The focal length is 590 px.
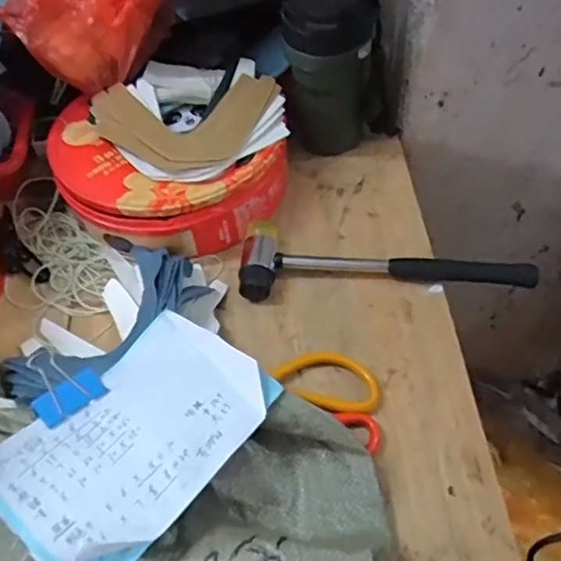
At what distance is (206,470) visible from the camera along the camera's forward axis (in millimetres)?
413

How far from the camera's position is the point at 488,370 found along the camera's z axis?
1202mm

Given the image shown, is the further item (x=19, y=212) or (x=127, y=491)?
(x=19, y=212)

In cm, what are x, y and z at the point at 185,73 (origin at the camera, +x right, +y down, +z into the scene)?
(-10.2, -22.1, 63.2)

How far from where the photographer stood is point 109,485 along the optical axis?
0.407m

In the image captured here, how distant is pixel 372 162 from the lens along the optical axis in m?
0.661

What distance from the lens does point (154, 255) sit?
583 millimetres

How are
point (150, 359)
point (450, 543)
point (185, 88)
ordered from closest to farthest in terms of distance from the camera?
point (450, 543), point (150, 359), point (185, 88)

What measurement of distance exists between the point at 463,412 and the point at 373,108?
347mm

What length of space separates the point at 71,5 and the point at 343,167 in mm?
336

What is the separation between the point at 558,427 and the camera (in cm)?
116.6

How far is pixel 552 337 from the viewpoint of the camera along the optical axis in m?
1.107

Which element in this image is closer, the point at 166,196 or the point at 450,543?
the point at 450,543

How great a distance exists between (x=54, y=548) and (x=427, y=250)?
0.407 metres

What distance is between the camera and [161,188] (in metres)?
0.563

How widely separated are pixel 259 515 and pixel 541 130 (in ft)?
1.736

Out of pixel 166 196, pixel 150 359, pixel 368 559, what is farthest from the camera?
pixel 166 196

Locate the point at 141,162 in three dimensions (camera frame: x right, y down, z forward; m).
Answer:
(-0.136, -0.115, 0.577)

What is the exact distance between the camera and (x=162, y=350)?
0.480m

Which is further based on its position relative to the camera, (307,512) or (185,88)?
(185,88)

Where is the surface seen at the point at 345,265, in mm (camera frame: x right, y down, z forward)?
(63, -15, 571)

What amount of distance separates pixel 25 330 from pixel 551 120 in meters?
0.610

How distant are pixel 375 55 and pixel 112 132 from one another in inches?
10.96
